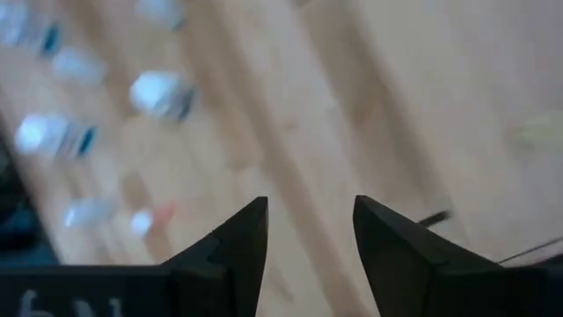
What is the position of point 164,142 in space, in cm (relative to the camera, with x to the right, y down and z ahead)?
(-17.9, -2.8, 41.9)

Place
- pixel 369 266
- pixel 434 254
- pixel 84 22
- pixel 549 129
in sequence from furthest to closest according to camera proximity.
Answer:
1. pixel 84 22
2. pixel 549 129
3. pixel 369 266
4. pixel 434 254

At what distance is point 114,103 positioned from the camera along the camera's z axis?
16.72 inches

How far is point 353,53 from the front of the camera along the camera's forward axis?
1.278 feet

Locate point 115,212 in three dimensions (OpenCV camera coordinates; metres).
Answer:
(-0.258, 0.078, 0.429)

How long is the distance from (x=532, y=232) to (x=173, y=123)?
516 millimetres

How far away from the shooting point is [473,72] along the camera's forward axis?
37.5 cm

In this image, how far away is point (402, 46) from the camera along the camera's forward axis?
0.38 meters

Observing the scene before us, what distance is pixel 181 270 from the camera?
3.9 cm

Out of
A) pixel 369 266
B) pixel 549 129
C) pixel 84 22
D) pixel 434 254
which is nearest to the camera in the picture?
pixel 434 254

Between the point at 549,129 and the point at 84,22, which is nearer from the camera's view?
the point at 549,129

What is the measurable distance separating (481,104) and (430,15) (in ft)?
0.45

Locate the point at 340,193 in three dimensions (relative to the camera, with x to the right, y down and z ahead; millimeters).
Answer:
(78, 45, 396)

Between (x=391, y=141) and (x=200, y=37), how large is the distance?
31.0 cm

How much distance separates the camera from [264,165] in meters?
0.41

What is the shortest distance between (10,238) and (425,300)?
605mm

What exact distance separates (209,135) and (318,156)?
160mm

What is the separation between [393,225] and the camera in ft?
0.26

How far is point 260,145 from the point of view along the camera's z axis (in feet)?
1.33

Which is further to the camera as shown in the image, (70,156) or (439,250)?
(70,156)

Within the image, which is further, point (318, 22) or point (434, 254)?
point (318, 22)

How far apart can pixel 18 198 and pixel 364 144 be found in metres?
0.53

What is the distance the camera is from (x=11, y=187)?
42.1 centimetres
